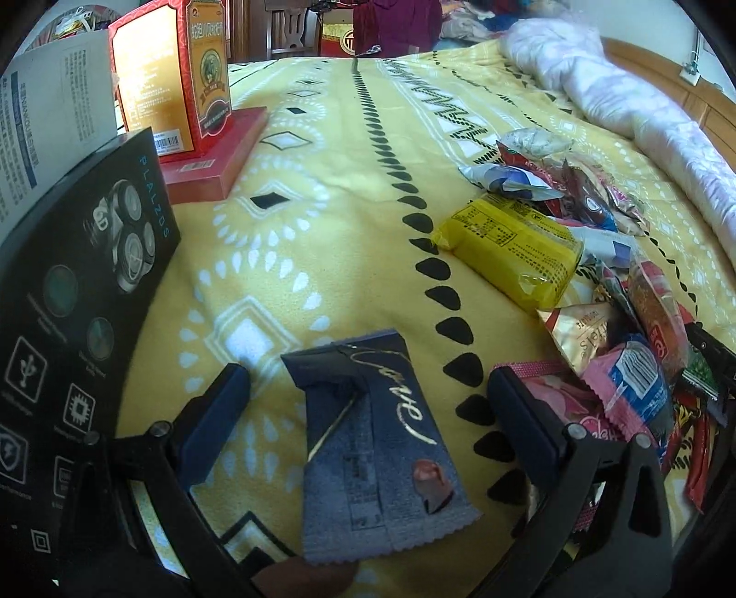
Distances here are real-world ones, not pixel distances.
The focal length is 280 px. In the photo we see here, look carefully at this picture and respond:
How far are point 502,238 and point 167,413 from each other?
0.179 m

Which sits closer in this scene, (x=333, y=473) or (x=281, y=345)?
(x=333, y=473)

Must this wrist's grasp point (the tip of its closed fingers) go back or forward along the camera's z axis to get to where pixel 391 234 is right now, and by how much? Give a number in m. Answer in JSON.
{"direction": "forward", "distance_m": 0.024}

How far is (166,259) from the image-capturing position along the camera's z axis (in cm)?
12.6

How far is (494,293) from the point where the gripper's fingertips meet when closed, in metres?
0.075

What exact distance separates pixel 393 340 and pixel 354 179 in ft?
0.443

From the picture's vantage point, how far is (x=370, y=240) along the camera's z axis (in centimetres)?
14.9

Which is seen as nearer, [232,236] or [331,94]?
[232,236]

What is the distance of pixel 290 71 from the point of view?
502mm

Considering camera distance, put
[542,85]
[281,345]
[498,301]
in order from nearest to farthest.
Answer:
[281,345] < [498,301] < [542,85]

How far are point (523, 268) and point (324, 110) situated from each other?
0.986ft

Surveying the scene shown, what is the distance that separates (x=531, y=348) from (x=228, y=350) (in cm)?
13.2

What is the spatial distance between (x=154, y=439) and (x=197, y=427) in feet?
0.047

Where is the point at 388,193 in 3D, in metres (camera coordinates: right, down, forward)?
(0.017, -0.068, 0.184)

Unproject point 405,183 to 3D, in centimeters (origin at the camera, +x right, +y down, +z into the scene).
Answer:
(3.2, -8.1, 19.7)

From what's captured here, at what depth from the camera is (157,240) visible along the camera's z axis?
4.55 inches

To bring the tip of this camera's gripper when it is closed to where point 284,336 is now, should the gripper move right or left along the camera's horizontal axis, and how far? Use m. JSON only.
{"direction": "left", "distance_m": 0.031}

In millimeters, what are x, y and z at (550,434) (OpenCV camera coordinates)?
(53, 40, 60)

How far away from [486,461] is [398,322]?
0.067 m

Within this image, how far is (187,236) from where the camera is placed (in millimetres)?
142

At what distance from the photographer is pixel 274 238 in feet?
0.472

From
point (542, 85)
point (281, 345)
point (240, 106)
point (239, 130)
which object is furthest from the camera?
point (542, 85)

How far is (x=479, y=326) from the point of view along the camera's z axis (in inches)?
4.72

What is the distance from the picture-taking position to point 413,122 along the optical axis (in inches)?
11.77

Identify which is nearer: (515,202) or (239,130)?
(515,202)

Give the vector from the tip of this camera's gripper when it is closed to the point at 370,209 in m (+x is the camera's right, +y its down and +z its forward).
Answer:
(0.005, -0.086, 0.038)

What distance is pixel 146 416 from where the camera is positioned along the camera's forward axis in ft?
0.257
